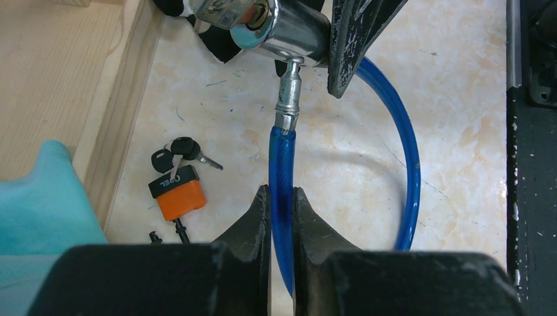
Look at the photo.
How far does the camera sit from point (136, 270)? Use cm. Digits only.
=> 3.4
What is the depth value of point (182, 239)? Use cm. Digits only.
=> 27.5
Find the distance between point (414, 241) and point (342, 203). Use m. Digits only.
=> 0.080
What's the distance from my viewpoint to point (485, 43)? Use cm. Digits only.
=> 34.2
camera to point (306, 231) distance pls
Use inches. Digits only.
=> 3.5
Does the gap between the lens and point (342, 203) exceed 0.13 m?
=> Yep.
